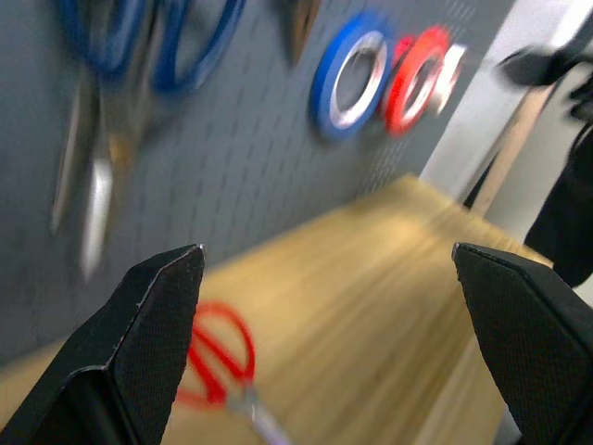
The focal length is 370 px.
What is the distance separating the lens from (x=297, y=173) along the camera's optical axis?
0.39 meters

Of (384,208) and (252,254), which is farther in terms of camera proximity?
(384,208)

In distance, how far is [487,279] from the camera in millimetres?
88

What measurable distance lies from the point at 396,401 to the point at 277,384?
0.11 meters

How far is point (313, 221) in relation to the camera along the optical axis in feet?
1.59

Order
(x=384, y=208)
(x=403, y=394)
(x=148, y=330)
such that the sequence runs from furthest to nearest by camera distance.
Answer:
(x=384, y=208)
(x=403, y=394)
(x=148, y=330)

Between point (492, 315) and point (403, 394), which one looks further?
point (403, 394)

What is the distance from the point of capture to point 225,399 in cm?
27.5

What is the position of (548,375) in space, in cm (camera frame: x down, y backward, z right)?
(2.7, -6.6, 4.7)

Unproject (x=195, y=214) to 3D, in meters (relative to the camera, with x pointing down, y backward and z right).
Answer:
(-0.010, -0.301, -0.082)

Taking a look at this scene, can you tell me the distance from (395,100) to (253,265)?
225 millimetres

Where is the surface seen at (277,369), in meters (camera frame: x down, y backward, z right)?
(0.121, -0.306, -0.015)

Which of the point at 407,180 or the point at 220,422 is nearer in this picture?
the point at 220,422

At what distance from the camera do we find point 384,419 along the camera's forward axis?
0.30 m

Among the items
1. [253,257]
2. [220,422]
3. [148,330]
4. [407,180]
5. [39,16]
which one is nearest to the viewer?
[148,330]

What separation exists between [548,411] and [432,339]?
0.34 metres

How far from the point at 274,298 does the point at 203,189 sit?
0.14 metres

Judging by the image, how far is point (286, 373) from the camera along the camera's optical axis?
307mm

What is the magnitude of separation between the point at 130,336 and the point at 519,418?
0.257 feet

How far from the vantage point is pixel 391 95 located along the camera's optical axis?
0.36 meters

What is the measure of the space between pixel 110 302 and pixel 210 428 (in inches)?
8.98

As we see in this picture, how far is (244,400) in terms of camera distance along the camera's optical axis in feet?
0.91

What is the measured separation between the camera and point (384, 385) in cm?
32.3
